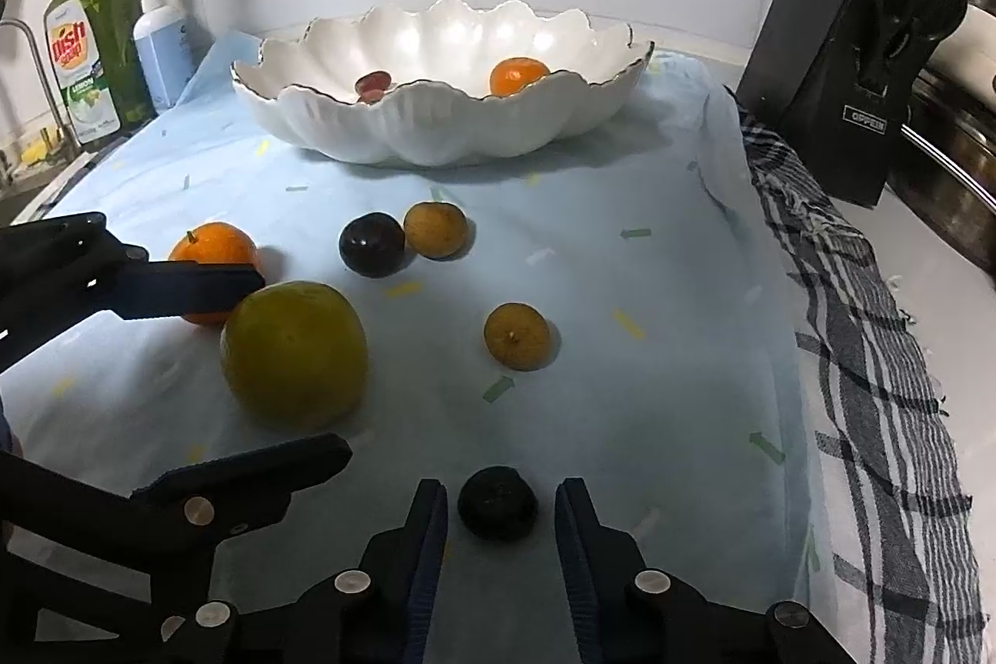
If the small dark fruit seen at <498, 502> and the mandarin seen at <518, 75> swapped places, would the small dark fruit seen at <498, 502> look smaller to the camera afterward? yes
If a gradient fades the image to black at its bottom edge, which of the small dark fruit seen at <498, 502> or the mandarin seen at <518, 75> would be dimmed more? the small dark fruit
